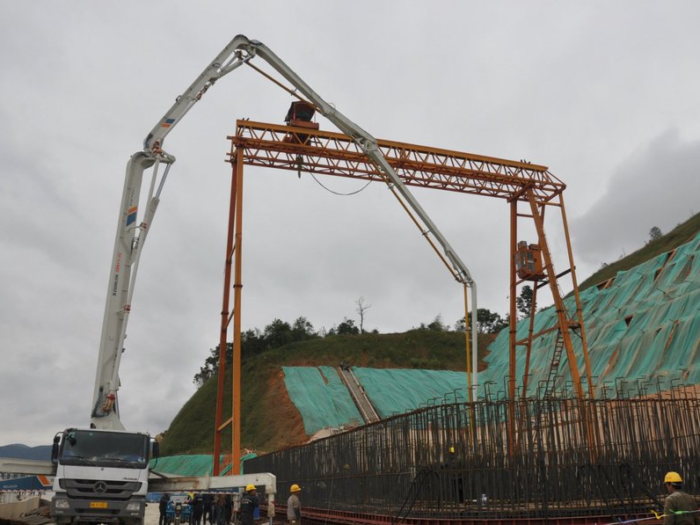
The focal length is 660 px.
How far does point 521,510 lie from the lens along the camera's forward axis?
13107 millimetres

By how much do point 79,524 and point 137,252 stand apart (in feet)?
20.6

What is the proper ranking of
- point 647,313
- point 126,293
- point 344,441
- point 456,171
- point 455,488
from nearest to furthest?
point 455,488, point 126,293, point 344,441, point 456,171, point 647,313

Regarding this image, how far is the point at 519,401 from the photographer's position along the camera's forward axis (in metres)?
13.8

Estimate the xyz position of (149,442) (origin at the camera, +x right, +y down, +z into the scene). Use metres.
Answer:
(-4.36, 3.91, 14.33)

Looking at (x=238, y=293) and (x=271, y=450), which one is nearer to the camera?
(x=238, y=293)

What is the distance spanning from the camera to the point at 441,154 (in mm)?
27840

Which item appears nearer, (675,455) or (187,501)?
(675,455)

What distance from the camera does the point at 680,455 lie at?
50.9 ft

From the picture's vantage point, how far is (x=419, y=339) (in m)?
72.2

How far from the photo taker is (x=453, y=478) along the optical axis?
45.0ft

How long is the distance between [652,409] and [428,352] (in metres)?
55.4

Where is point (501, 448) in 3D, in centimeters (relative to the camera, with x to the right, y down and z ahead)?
(310, 381, 1358)

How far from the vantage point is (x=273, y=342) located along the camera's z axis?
7466 centimetres

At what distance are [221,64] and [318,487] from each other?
44.3 ft

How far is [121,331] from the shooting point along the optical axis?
15739mm

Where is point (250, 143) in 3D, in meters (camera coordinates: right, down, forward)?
(-3.64, -4.32, 24.06)

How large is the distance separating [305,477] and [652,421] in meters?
11.9

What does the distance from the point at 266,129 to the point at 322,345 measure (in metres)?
45.7

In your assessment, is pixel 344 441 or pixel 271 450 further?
pixel 271 450

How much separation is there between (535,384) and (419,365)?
17.9 metres

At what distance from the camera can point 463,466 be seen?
13706 millimetres

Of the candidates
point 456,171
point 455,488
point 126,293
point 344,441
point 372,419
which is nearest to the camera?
point 455,488
